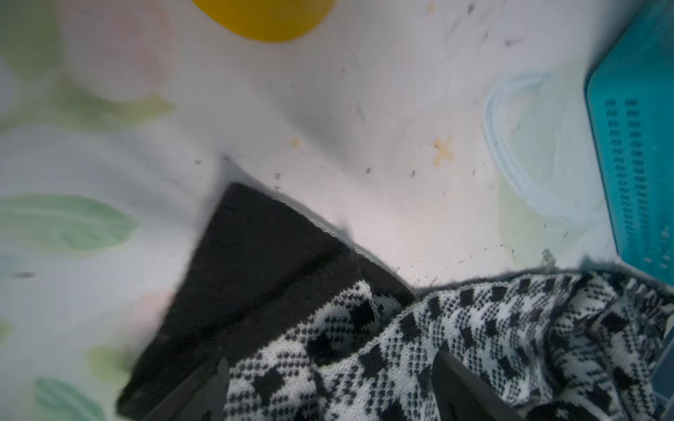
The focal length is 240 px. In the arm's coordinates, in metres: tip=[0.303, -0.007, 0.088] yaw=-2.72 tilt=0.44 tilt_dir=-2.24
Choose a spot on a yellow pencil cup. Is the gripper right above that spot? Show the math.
Yellow pencil cup: at (262, 18)
Spot straight below the gripper: (288, 276)
Gap right in the picture ≈ -0.006 m
Gap up in the picture ≈ 0.138 m
Picture right, in the arm's axes = (cos(yaw), sin(yaw)) = (cos(-2.72), sin(-2.72)) = (-0.912, -0.409)
Picture up, in the arm's axes = (-sin(yaw), cos(yaw)) = (0.409, -0.912)
Move = gap right × picture right + gap up × picture up = -0.006 × (-0.912, -0.409) + 0.138 × (0.409, -0.912) = (0.062, -0.123) m
Goal = tip + move = (0.303, -0.007) + (0.062, -0.123) = (0.365, -0.130) m
Distance to move = √(0.062² + (-0.123)²) = 0.138 m
Lined up (within 0.02 m)? 0.138 ≥ 0.02, so no
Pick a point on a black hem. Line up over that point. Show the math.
Black hem: at (255, 255)
Spot straight below the gripper: (288, 276)
Gap right in the picture ≈ -0.020 m
Gap up in the picture ≈ 0.018 m
Picture right, in the arm's axes = (cos(yaw), sin(yaw)) = (cos(-2.72), sin(-2.72)) = (-0.912, -0.409)
Picture up, in the arm's axes = (-sin(yaw), cos(yaw)) = (0.409, -0.912)
Move = gap right × picture right + gap up × picture up = -0.020 × (-0.912, -0.409) + 0.018 × (0.409, -0.912) = (0.026, -0.008) m
Goal = tip + move = (0.303, -0.007) + (0.026, -0.008) = (0.329, -0.015) m
Distance to move = √(0.026² + (-0.008)²) = 0.027 m
Already lined up (within 0.02 m)? 0.027 ≥ 0.02, so no
